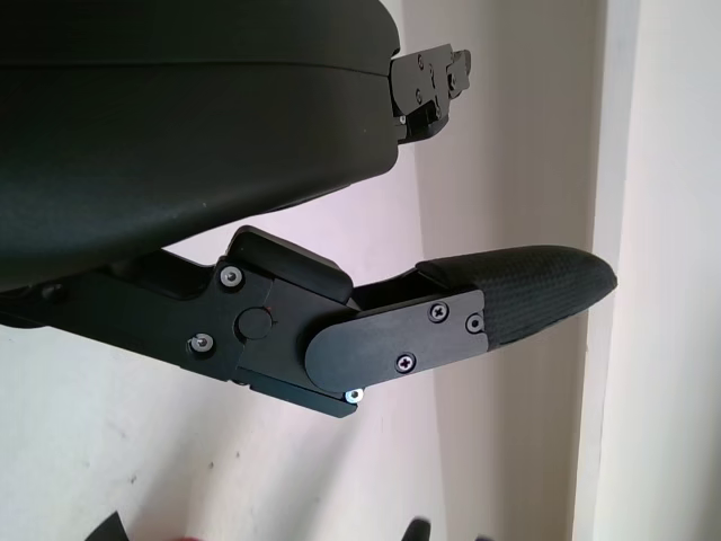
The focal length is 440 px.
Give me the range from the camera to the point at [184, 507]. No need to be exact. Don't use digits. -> Nine inches.
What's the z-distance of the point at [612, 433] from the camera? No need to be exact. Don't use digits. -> Twenty-five inches.
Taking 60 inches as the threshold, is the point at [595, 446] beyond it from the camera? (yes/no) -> No.
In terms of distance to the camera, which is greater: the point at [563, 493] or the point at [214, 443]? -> The point at [563, 493].
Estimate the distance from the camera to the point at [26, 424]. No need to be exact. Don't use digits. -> Six inches.
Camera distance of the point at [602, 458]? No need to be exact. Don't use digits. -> Twenty-six inches.
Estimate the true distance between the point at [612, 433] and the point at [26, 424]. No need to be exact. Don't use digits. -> Twenty-eight inches.
